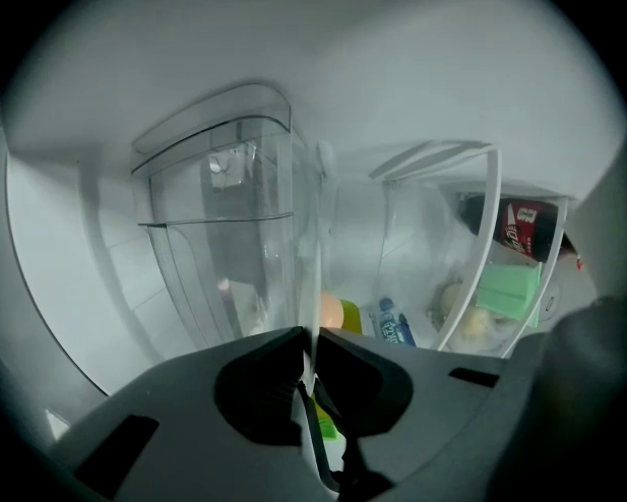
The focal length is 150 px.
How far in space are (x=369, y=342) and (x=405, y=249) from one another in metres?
0.367

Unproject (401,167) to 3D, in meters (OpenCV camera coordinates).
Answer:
(0.136, -0.130, 0.201)

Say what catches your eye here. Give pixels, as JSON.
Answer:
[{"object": "plate", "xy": [316, 283]}, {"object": "clear drawer", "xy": [229, 228]}]

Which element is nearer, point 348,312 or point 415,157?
point 415,157

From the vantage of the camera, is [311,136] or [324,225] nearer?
[311,136]

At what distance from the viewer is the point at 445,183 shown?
283mm

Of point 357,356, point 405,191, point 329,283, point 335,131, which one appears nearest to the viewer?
point 357,356

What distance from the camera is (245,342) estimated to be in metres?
0.077

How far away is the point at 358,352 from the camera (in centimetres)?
6.8

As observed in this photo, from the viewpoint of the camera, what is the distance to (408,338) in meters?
0.269

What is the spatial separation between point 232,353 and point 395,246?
0.405 m

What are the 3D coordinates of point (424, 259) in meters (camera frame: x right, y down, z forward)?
(0.307, 0.023, 0.370)

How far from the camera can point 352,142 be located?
13.9cm

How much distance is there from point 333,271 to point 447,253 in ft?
1.099

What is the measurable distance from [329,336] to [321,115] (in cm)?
15.2

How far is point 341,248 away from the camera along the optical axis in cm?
39.2

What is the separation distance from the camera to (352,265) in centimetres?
40.4

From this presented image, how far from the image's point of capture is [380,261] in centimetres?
39.0
